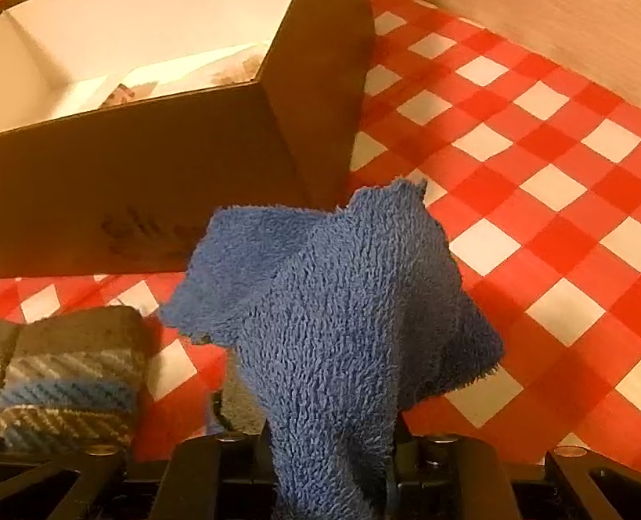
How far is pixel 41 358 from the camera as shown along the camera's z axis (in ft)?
0.94

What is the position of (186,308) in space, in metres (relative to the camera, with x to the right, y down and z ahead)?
(-0.042, 0.015, 0.178)

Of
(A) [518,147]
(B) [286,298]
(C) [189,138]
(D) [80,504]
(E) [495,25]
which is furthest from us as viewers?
(E) [495,25]

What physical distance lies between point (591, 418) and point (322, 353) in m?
0.17

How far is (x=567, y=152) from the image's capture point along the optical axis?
30.9 cm

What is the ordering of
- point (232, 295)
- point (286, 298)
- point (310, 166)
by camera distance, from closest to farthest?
1. point (286, 298)
2. point (232, 295)
3. point (310, 166)

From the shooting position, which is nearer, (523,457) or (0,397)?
(523,457)

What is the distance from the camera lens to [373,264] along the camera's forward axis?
9.4 centimetres

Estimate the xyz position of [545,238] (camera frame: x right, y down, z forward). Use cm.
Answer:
(11.3, -1.1, 27.7)

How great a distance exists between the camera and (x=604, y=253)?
263mm

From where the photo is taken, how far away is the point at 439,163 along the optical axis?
1.078 ft

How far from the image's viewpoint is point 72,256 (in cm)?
33.6

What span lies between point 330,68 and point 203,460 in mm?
261

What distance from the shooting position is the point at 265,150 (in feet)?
0.79

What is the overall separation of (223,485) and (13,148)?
0.24 m

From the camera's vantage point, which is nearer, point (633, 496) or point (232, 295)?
point (633, 496)

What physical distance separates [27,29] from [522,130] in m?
0.45

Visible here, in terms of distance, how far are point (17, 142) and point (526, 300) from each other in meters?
0.26

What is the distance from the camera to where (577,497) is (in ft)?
0.24

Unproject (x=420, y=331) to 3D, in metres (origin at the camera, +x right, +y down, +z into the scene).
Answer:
(0.018, 0.013, 0.102)

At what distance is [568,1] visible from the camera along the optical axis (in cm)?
32.5

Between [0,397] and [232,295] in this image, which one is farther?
[0,397]

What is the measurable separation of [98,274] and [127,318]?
0.07m
